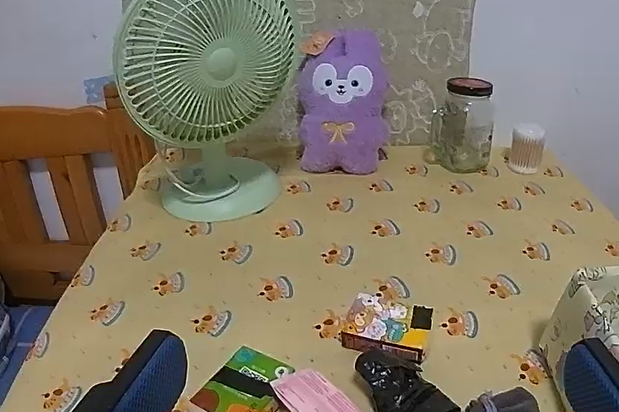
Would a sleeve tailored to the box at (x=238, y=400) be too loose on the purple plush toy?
No.
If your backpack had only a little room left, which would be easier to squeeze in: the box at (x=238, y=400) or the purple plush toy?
The box.
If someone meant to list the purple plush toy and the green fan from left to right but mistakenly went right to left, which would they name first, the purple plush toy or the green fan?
The purple plush toy.
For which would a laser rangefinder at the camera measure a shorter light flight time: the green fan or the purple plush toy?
The green fan.
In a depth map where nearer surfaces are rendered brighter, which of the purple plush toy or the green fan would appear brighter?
The green fan.
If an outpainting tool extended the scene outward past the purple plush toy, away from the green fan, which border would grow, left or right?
Right.
